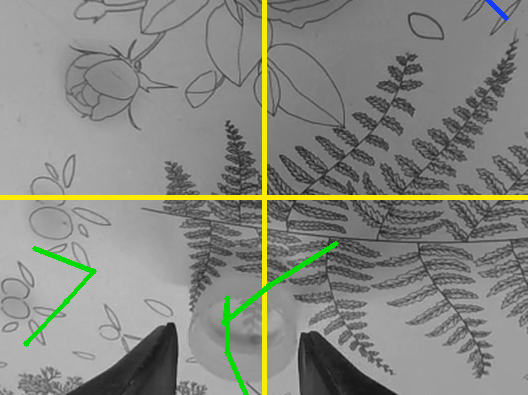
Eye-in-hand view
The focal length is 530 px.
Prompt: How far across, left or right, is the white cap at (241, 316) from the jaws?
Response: 0.1 cm to the right.

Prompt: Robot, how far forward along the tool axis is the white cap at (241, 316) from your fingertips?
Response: 1.4 cm.

